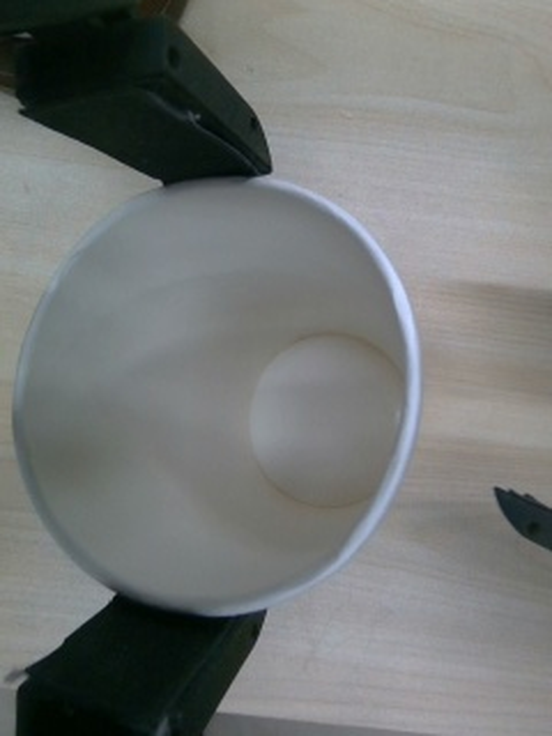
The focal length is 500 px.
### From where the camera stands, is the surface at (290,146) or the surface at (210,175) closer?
The surface at (210,175)

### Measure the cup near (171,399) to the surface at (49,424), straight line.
1.5 in

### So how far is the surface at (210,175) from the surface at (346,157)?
4.2 in

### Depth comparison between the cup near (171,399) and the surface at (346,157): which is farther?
The surface at (346,157)

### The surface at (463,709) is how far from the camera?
7.6 in

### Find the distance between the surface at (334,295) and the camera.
4.9 in

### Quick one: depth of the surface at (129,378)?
4.4 in

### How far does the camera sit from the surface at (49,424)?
3.7 in

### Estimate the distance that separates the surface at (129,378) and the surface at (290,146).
4.5 in

